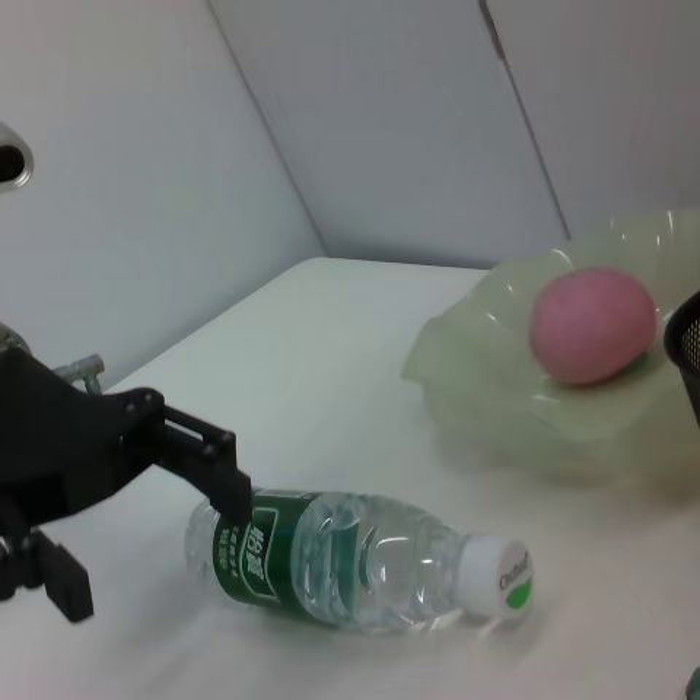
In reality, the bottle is 2 inches wide.
